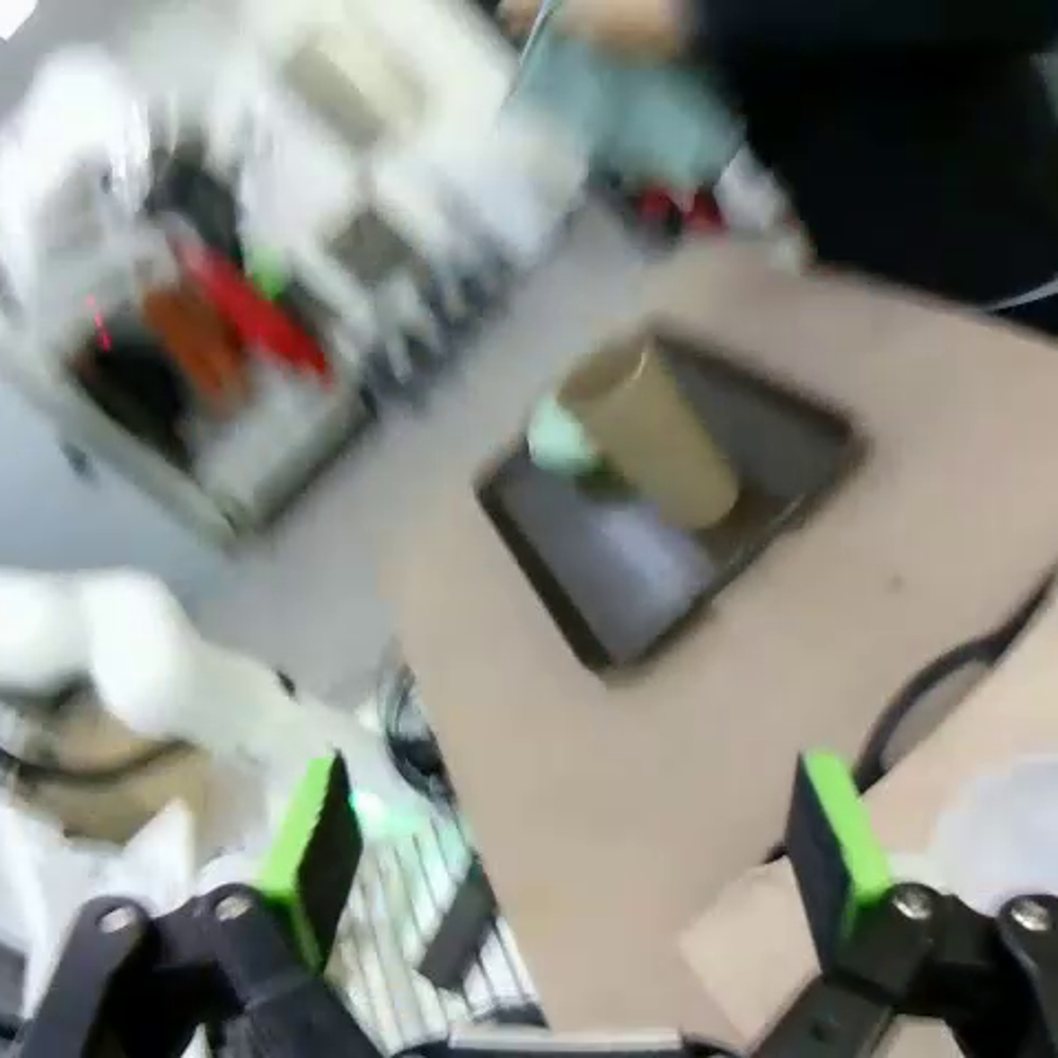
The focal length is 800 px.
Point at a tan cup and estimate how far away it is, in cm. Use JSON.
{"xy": [624, 397], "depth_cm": 54.5}
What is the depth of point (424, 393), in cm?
373.8
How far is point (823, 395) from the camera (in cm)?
65.5
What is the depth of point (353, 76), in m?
3.42
